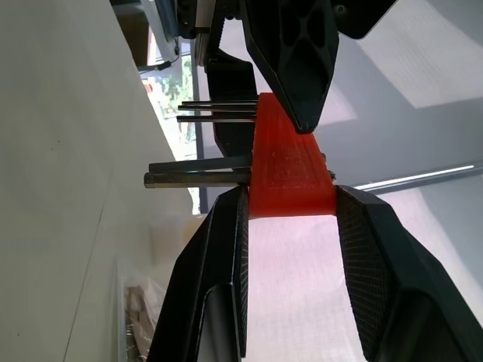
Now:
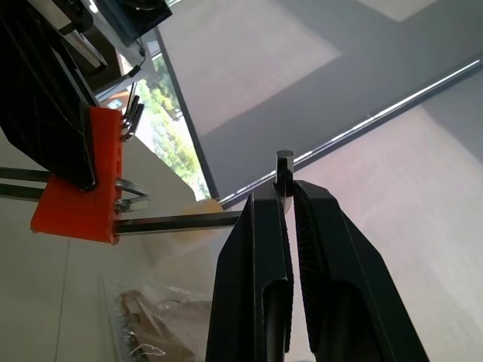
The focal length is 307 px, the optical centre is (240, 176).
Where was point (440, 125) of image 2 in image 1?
[430, 211]
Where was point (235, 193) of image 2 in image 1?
hidden
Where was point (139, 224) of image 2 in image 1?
moved
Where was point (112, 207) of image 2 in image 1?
moved
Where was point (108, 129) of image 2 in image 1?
moved
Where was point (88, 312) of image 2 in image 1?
[102, 298]
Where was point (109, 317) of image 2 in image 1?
[115, 308]
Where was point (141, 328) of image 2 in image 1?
[144, 328]
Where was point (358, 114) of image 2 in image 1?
[361, 178]
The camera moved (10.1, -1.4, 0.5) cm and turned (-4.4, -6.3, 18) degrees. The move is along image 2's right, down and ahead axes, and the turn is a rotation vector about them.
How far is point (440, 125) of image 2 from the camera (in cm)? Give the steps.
Match in image 1: (430, 211)
Lens distortion: small
With the camera's turn undone = (430, 211) rotated by (4.4, 6.3, -18) degrees = (478, 119)
Parallax in x = 478 - 440 = 38 px
Pixels from centre = 478 - 240 = 238 px
Depth = (focal length * move right - pixels from centre * move ahead) / parallax = (307 * 10.1 - 238 * 0.5) / 38 = (3100.7 - 119) / 38 = 2981.7 / 38 = 78.5 cm
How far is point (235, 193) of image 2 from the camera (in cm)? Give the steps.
Match in image 1: hidden, so can't triangulate
Depth by eye ~ 91.7 cm
